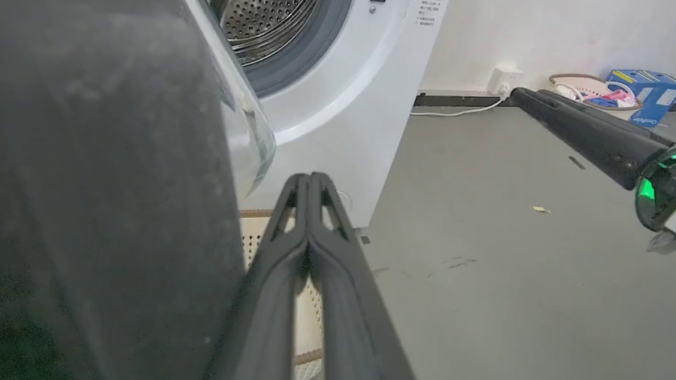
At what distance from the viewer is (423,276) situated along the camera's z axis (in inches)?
29.76

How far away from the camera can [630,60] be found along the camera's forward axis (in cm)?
137.7

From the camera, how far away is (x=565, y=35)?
123.2cm

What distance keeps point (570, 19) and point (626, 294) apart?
881mm

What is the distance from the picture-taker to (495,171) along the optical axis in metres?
1.070

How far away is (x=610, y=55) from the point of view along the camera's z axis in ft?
4.385

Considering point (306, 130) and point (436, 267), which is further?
point (436, 267)

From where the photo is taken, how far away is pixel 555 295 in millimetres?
783

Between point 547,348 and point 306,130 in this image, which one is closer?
point 306,130

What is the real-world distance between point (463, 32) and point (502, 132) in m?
0.358

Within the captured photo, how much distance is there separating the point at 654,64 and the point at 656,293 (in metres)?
1.067

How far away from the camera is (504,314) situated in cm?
72.6

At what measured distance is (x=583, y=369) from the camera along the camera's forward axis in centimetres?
67.2

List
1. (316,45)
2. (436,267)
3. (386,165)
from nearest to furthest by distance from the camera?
(316,45)
(386,165)
(436,267)

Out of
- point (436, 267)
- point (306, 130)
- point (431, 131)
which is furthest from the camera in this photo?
point (431, 131)

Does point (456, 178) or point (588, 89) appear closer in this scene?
point (456, 178)

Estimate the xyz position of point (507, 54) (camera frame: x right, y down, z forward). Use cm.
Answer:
(57.0, -45.6, 123.1)

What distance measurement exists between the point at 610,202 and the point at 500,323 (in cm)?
62.7

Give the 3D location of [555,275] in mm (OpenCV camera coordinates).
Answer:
(467, 185, 823)

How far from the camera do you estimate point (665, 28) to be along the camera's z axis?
4.284 feet

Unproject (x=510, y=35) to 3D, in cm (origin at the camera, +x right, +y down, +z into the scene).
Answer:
(55.9, -50.2, 118.4)

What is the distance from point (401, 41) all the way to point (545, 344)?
59.8 cm

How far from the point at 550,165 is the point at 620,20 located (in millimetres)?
609
